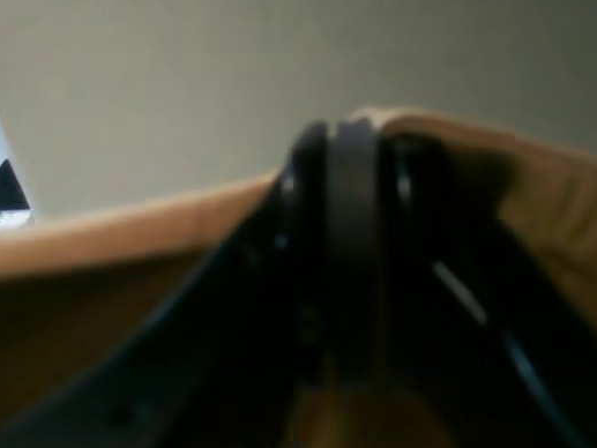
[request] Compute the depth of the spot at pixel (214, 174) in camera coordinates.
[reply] 26.5 inches
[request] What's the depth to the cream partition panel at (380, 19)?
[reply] 21.3 inches
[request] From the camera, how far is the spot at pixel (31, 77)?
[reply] 24.7 inches
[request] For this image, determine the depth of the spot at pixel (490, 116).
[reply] 23.2 inches
